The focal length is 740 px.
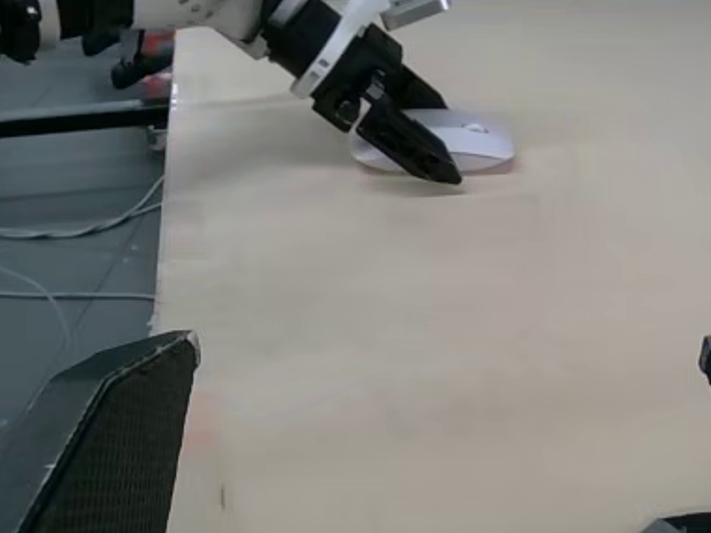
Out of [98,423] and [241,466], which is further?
[241,466]

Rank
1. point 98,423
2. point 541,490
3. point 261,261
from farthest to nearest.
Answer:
point 261,261, point 541,490, point 98,423

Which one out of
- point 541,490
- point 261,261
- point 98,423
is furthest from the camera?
point 261,261

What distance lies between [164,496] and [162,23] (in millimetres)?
383

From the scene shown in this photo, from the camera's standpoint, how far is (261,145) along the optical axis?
499mm

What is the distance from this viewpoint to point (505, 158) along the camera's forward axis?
1.578 ft

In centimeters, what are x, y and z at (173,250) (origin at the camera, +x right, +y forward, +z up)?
(-10.0, 41.3, 0.9)

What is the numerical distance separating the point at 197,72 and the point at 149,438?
0.536m

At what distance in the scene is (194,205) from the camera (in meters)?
0.445

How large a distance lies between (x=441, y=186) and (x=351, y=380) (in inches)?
6.76

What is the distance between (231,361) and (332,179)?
0.162 metres

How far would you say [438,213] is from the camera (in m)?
0.444

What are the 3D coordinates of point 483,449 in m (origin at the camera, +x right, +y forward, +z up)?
(0.054, 0.309, -0.078)

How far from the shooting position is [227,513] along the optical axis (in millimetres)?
286

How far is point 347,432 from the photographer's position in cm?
31.7

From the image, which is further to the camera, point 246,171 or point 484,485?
point 246,171

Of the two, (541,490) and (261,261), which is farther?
(261,261)

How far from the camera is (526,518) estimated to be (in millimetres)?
282

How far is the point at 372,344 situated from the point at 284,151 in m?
0.185

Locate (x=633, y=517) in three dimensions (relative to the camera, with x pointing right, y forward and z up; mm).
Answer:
(109, 282, -98)

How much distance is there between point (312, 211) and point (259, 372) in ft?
0.424

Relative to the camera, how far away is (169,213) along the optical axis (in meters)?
0.439

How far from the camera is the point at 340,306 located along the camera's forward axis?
382mm
